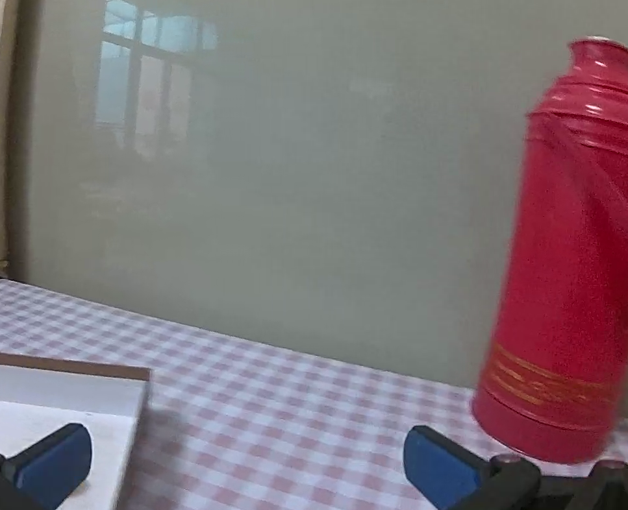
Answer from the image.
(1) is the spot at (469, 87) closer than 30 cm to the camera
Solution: no
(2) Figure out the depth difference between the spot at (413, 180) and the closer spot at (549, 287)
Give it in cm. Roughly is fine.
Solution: 15 cm
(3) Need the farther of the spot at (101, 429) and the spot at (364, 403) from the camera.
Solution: the spot at (364, 403)
